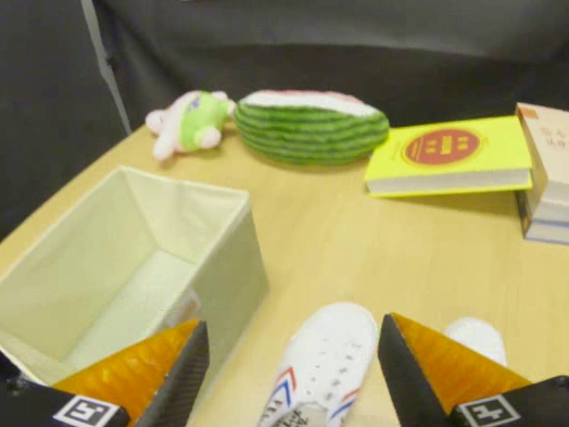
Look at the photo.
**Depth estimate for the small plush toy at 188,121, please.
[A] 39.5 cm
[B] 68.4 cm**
B

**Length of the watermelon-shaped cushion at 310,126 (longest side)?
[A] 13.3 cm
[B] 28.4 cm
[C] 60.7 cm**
B

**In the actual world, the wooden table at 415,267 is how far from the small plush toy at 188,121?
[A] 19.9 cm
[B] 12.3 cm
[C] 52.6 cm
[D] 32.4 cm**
C

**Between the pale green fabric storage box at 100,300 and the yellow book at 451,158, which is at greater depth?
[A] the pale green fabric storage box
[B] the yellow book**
B

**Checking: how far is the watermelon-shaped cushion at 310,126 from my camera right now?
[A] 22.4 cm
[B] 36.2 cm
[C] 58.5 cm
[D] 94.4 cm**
C

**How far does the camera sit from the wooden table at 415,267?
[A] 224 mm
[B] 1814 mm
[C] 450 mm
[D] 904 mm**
C

